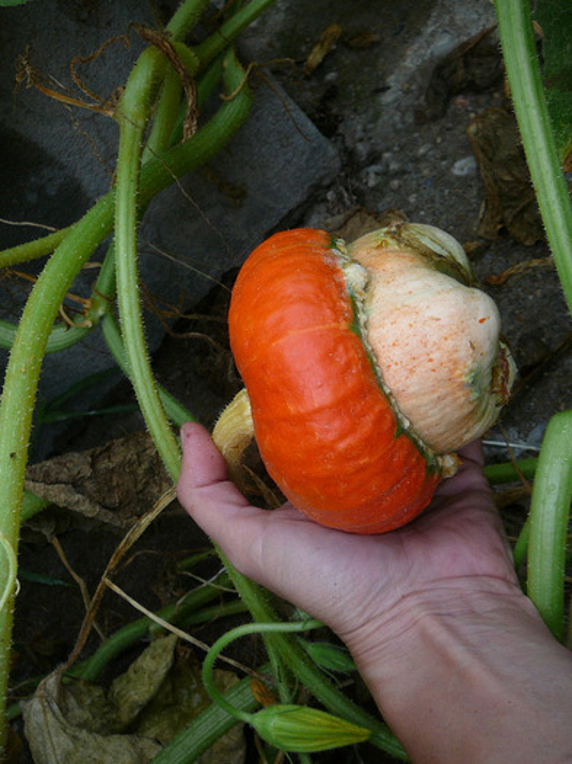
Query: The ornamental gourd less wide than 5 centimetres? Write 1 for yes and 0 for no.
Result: 0
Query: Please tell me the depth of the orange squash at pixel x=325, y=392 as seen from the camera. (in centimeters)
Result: 32.5 centimetres
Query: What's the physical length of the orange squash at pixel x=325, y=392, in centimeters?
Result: 9.9 centimetres
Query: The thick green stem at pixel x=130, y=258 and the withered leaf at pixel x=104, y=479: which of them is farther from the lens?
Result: the withered leaf
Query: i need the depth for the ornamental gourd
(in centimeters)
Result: 32.9 centimetres
